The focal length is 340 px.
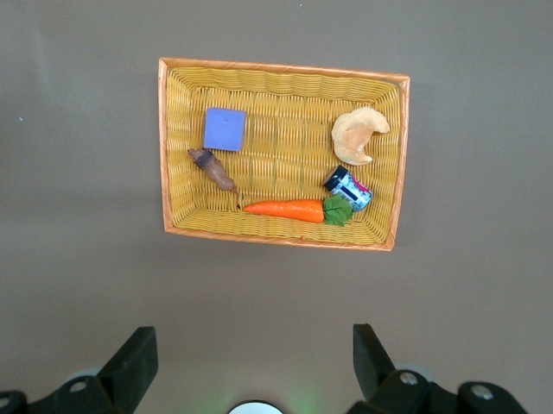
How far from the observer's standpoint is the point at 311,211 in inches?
23.11

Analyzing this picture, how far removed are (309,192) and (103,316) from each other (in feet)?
1.582

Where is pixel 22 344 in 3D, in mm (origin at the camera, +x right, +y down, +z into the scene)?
(-531, 283, 686)

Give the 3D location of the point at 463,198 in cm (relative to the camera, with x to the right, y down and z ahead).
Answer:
(33.8, -1.8, 60.7)

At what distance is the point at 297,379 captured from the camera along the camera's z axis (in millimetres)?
683

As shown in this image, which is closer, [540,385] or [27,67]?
[27,67]

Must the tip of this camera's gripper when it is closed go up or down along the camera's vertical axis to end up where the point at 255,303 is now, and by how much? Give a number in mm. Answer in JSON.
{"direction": "down", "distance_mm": 126}

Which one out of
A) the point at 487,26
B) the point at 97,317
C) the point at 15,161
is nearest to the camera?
the point at 487,26

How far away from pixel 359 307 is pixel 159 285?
39.3cm

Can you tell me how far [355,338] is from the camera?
0.466ft

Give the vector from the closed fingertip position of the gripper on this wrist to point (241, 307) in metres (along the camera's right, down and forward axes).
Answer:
(-0.062, 0.136, 0.493)

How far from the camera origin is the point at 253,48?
57.0cm

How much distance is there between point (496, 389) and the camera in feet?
0.310

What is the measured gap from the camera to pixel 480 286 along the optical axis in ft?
2.086

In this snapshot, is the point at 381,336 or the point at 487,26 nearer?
the point at 487,26

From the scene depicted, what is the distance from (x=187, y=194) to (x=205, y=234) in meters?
0.084

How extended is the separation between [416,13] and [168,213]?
0.535 meters

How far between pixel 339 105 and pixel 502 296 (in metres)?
0.481

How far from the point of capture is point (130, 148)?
1.995 feet

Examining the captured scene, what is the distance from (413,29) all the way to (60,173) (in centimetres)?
68.1

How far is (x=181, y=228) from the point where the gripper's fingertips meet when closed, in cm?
43.3

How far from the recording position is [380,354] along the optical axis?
120 millimetres

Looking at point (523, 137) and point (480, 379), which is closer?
point (523, 137)

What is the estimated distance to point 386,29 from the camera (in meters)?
0.559

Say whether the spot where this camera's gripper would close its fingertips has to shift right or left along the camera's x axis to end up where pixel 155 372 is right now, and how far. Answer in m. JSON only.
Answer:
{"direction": "left", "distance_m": 0.043}

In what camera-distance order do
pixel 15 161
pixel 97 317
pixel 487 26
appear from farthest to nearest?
pixel 97 317 → pixel 15 161 → pixel 487 26

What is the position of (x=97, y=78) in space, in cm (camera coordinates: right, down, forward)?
(-32.1, -23.0, 58.7)
